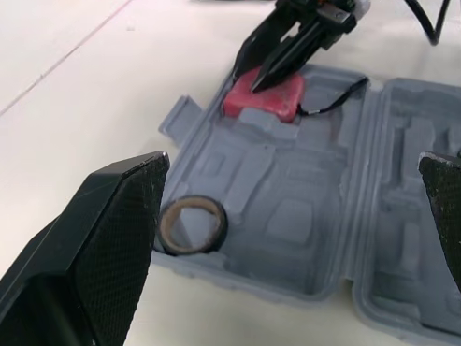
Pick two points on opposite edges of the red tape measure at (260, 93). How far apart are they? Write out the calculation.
Actual size ≈ 5.9 cm
Opposite edges: (229, 91), (301, 97)
Size in pixels = √((301 − 229)² + (97 − 91)²) = 72 px
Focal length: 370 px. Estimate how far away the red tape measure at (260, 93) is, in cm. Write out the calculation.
Depth = focal length × actual size / size in pixels = 370 × 5.9 / 72 = 30.3 cm
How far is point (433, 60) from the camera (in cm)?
35.0
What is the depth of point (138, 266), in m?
0.079
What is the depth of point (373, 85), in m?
0.327
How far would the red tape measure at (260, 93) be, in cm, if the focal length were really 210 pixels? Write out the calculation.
Depth = focal length × actual size / size in pixels = 210 × 5.9 / 72 = 17.2 cm
